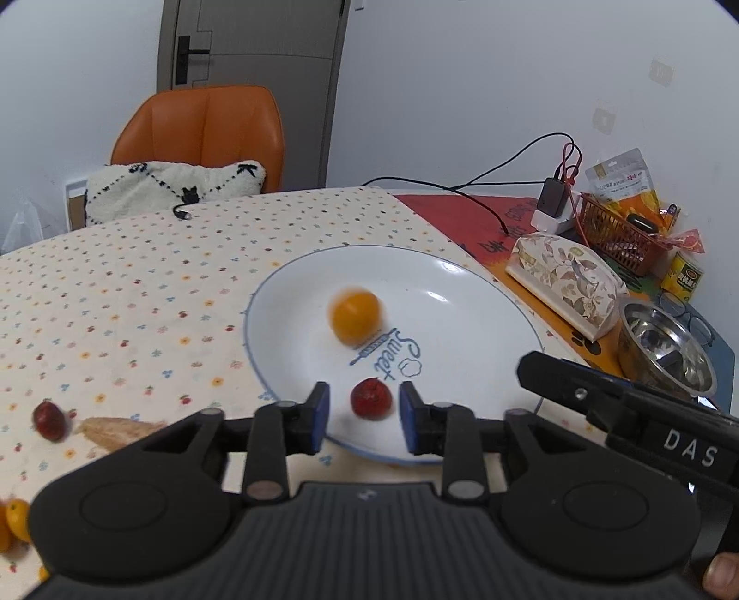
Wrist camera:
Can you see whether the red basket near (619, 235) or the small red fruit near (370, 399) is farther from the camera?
The red basket.
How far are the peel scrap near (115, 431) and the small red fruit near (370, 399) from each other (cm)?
14.5 cm.
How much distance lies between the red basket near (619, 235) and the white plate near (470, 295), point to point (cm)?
46.6 cm.
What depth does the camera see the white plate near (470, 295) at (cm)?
28.5 cm.
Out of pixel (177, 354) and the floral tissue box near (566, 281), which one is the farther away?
The floral tissue box near (566, 281).
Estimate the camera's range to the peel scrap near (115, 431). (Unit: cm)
13.5 cm.
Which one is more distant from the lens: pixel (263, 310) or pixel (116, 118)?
Pixel (116, 118).
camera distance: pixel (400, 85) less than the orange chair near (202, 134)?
No.
